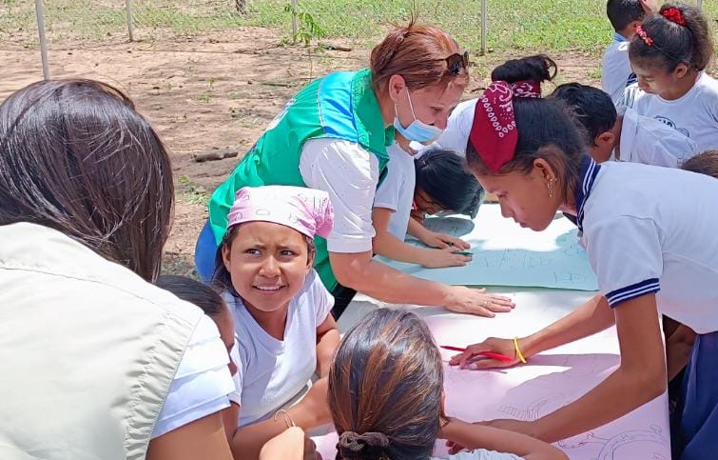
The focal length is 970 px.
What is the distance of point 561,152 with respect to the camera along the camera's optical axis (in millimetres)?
1761

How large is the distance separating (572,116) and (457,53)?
0.58 meters

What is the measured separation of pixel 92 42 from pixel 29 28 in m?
1.61

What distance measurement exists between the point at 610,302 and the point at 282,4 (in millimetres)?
11733

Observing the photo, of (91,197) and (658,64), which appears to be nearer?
(91,197)

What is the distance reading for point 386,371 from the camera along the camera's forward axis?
1512 millimetres

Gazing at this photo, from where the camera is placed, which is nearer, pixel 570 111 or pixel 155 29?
pixel 570 111

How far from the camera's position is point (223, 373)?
1.08 meters

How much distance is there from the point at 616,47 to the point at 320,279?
241cm

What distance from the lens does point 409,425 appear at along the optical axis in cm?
151

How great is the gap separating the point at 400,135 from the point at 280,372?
2.93ft

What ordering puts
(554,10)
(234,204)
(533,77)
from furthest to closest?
(554,10) → (533,77) → (234,204)

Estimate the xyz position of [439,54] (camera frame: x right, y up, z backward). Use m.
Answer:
(0.20, 0.44, -2.39)

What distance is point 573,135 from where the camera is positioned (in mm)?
1801

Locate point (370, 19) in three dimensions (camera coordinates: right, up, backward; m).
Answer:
(0.13, 2.46, -11.23)

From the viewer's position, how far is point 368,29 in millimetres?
10738

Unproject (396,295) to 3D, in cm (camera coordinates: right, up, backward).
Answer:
(9, -16, -236)

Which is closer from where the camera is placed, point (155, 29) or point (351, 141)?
point (351, 141)

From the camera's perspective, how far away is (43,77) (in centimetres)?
912

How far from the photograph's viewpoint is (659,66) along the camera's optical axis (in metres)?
3.23

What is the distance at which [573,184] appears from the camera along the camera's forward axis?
1.78 meters

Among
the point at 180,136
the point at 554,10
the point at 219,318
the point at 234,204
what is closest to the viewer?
the point at 219,318

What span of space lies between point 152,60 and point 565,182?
8752 millimetres
